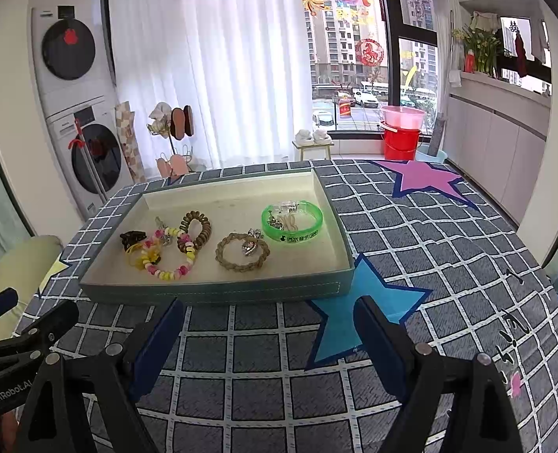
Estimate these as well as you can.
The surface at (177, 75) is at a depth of 149.2 centimetres.
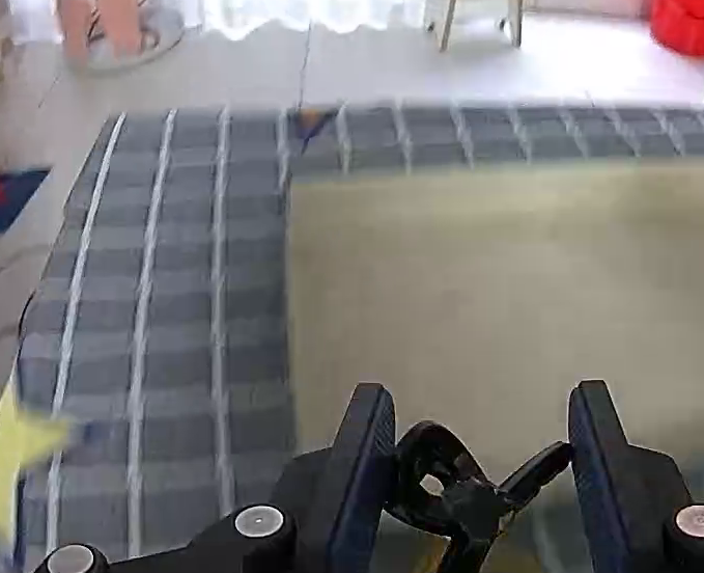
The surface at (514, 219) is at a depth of 38.1 centimetres.
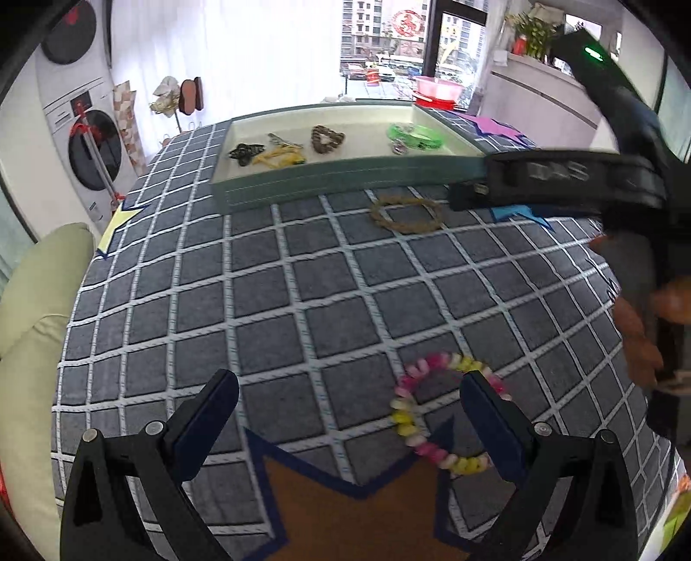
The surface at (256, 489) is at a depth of 9.8 centimetres.
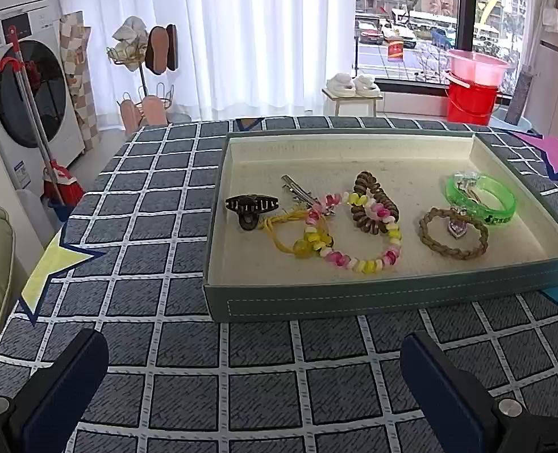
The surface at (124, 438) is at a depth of 14.8 centimetres.
